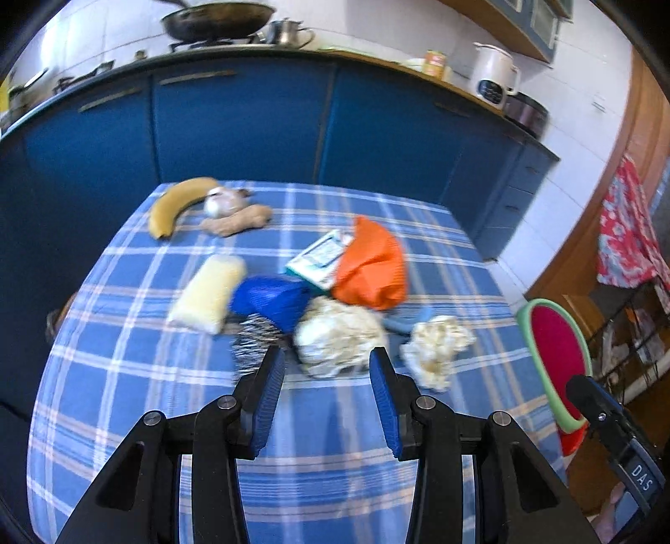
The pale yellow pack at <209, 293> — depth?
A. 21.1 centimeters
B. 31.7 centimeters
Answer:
A.
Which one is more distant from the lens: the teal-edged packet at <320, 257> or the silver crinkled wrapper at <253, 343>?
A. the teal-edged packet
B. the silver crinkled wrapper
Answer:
A.
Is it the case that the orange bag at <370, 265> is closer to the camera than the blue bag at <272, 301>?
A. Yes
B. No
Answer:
B.
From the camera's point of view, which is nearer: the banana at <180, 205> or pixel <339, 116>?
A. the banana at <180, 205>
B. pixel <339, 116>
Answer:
A.
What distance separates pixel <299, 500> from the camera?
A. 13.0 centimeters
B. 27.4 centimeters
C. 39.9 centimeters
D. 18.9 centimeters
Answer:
A.
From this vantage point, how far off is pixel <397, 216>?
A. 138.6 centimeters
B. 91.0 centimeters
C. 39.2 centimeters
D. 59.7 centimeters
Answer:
C.
